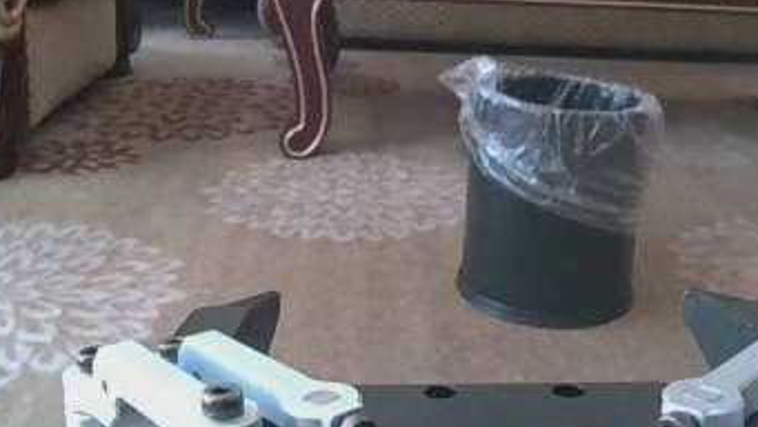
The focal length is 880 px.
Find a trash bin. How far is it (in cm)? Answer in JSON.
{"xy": [561, 145], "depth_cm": 97.7}
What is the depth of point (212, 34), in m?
2.871
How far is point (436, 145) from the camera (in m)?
1.765
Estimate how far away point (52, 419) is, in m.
0.788
